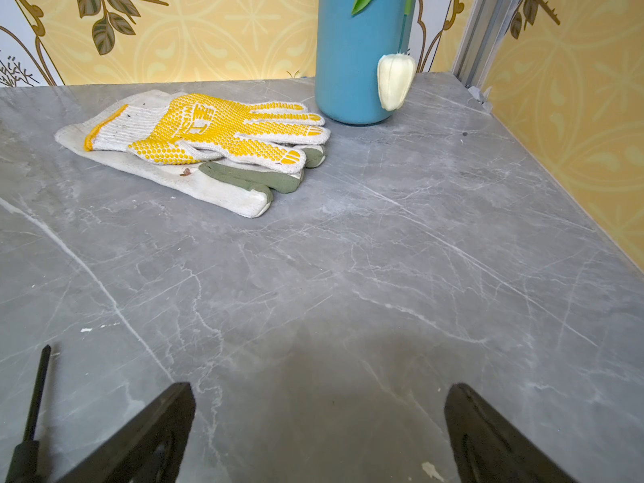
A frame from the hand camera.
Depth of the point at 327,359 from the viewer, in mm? 163 millimeters
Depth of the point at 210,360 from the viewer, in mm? 159 millimeters
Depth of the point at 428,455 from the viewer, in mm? 137 millimeters
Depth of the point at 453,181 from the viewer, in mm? 267 millimeters
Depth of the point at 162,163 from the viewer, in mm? 249 millimeters
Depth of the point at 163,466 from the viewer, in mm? 82 millimeters
